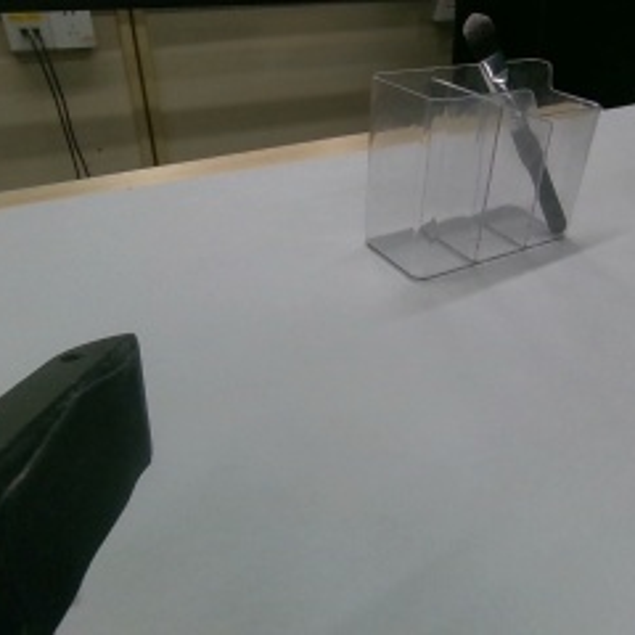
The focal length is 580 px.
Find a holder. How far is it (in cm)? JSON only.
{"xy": [474, 152], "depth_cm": 29.5}
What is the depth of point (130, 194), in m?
0.408
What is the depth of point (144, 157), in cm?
146.3
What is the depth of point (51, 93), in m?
1.268
